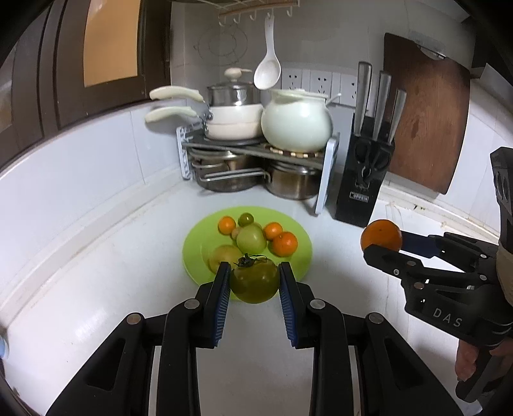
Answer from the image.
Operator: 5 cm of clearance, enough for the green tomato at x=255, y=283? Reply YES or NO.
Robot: YES
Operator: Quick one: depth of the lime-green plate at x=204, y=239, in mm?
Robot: approx. 347 mm
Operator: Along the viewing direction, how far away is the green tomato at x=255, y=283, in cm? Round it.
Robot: approx. 10 cm
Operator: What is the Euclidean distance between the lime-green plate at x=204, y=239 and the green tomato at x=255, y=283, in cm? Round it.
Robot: approx. 26 cm
